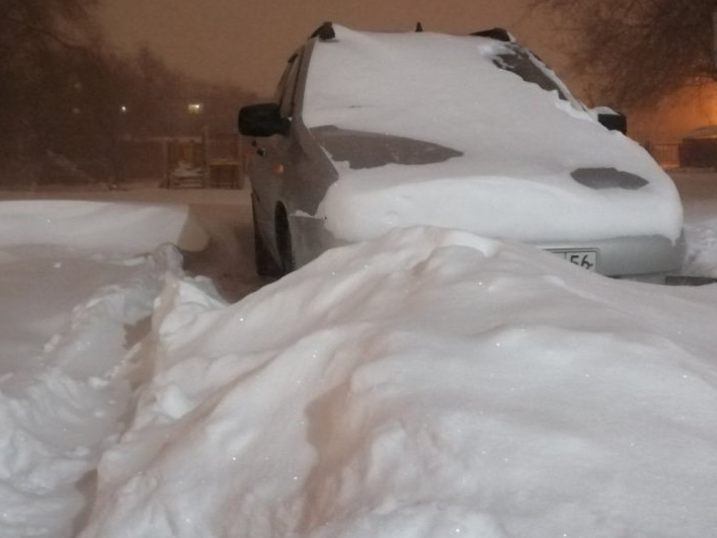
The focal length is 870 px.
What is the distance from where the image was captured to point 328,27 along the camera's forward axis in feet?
18.2

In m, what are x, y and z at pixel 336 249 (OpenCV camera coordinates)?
(-0.08, -0.08, 3.46)

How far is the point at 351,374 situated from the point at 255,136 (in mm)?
3031

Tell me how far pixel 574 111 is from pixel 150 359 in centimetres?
279

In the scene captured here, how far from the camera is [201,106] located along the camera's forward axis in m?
40.5

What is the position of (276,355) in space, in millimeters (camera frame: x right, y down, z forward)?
(-249, 267, 2730)

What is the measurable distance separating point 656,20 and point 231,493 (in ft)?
57.5

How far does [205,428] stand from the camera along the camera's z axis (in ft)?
8.31

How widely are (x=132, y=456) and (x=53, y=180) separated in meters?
31.1

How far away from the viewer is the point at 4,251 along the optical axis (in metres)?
6.17

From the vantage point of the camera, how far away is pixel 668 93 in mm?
19341

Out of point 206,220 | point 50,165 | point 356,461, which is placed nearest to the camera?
point 356,461

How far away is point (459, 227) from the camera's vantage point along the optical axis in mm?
3806

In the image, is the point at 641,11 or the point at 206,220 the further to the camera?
the point at 641,11

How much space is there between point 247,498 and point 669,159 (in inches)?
1319

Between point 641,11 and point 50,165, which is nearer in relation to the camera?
point 641,11

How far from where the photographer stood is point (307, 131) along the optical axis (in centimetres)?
452

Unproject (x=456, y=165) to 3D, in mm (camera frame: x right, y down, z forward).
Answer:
(459, -482, 4057)

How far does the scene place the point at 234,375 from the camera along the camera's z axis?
2.88 m

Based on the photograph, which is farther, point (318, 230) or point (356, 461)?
point (318, 230)

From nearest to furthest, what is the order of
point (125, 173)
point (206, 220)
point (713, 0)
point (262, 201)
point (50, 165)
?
point (262, 201) < point (206, 220) < point (713, 0) < point (50, 165) < point (125, 173)

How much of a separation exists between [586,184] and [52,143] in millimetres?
27095

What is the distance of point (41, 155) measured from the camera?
95.9 ft
